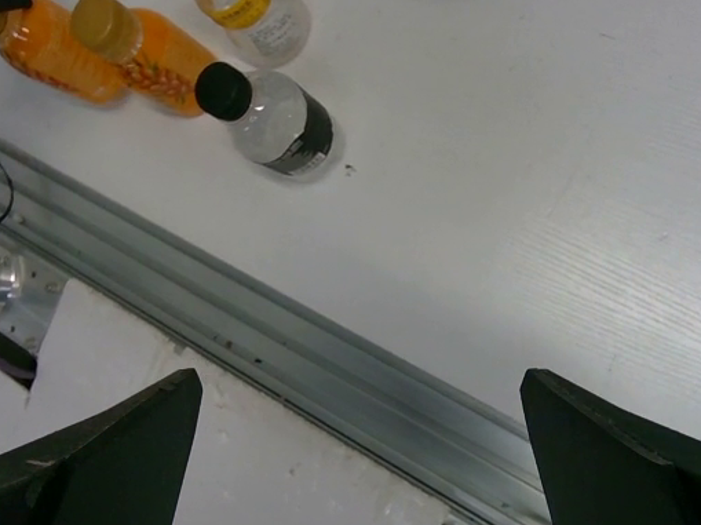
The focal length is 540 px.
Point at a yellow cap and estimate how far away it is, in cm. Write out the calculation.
Position in the image: (103, 26)
Edge pixels: (90, 50), (118, 2)
Size in pixels = √((118 − 90)² + (50 − 2)²) = 56 px
Physical size ≈ 3.8 cm
Depth = focal length × physical size / size in pixels = 540 × 3.8 / 56 = 36.6 cm
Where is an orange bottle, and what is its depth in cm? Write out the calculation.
Position in the image: (161, 61)
Edge pixels: (124, 77), (167, 20)
Size in pixels = √((167 − 124)² + (77 − 20)²) = 71 px
Physical size ≈ 5.5 cm
Depth = focal length × physical size / size in pixels = 540 × 5.5 / 71 = 41.8 cm
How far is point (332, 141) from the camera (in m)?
0.436
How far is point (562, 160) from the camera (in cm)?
38.0
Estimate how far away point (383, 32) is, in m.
0.425
